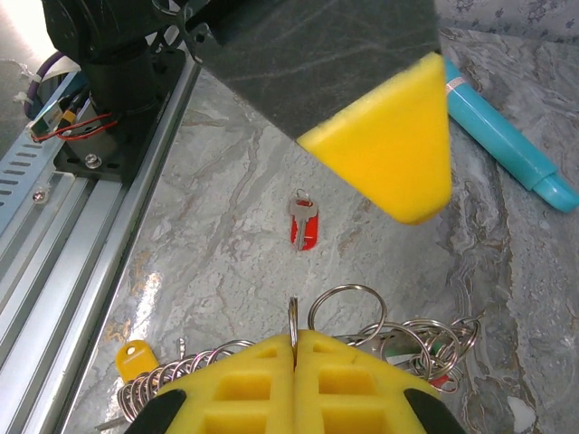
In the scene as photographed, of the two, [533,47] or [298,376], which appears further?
[533,47]

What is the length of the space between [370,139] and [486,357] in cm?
25.0

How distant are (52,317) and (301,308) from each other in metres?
0.176

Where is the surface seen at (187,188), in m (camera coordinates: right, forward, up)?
(-0.092, 0.315, 0.026)

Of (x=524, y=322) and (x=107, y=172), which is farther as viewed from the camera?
(x=107, y=172)

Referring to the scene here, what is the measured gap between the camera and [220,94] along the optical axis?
1.284 ft

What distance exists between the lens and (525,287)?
292 millimetres

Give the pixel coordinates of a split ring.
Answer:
[293, 317]

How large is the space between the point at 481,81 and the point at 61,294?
1.703ft

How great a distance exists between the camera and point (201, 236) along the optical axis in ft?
0.950

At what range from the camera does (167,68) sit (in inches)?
15.53

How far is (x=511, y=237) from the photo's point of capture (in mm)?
321

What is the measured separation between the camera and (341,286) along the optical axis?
0.836 ft

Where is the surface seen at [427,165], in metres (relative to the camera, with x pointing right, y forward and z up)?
(0.032, 0.082, 0.012)

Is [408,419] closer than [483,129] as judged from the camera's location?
Yes

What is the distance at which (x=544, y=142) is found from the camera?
402 mm

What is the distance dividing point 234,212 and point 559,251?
294mm

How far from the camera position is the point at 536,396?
0.245 metres
